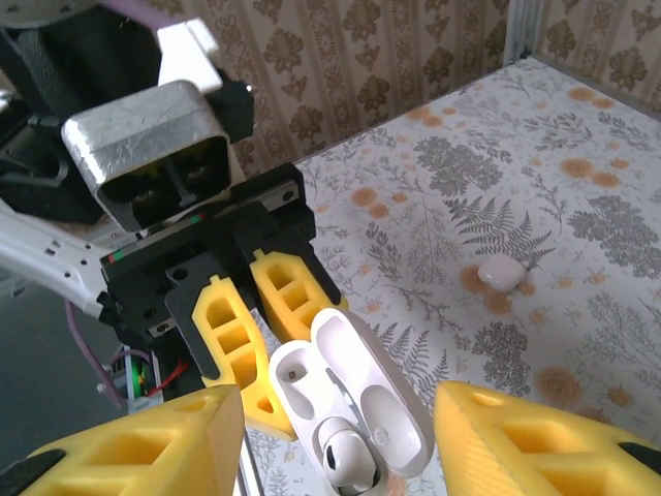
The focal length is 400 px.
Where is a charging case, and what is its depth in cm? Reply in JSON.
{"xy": [345, 361], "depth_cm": 13.9}
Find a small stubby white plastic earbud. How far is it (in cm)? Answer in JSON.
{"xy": [349, 465], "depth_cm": 12.2}
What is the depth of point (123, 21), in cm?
16.9
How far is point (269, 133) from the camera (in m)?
0.736
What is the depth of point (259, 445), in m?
0.429
